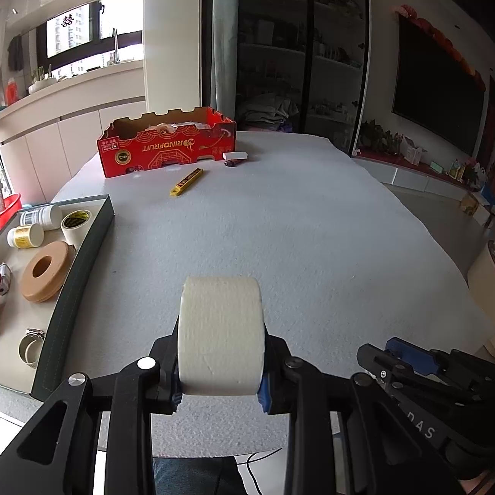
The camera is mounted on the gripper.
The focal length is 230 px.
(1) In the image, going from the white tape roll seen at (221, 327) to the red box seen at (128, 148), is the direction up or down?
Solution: up
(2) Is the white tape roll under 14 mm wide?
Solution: no
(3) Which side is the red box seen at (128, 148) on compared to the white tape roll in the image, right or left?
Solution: left
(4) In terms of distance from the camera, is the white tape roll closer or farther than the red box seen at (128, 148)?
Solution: closer
